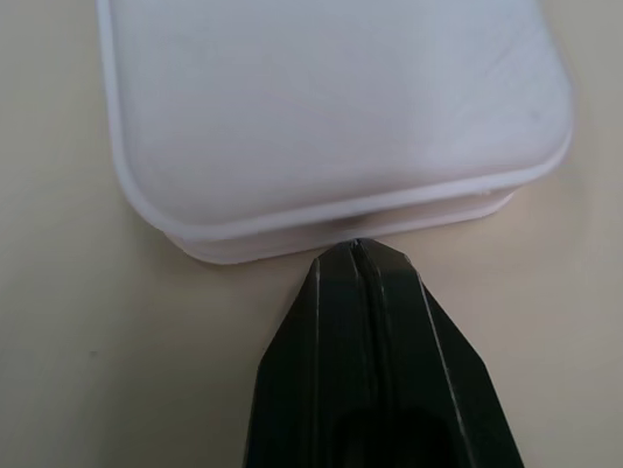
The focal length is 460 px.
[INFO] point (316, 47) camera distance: 8.7 centimetres
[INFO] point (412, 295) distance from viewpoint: 6.8 centimetres
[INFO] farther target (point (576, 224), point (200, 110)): point (576, 224)
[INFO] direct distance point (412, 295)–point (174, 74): 5.8 centimetres
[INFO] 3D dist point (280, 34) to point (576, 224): 8.0 centimetres
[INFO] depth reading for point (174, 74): 8.5 centimetres
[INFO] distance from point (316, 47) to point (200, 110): 2.5 centimetres
